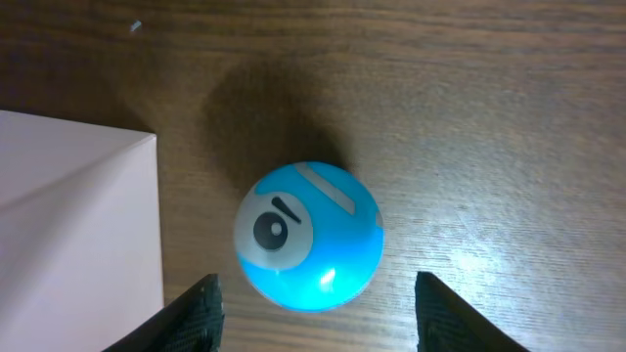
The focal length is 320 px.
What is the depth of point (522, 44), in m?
0.127
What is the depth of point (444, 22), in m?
0.126
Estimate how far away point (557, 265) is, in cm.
16.3
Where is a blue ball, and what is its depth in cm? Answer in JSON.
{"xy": [309, 235], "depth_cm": 10.2}
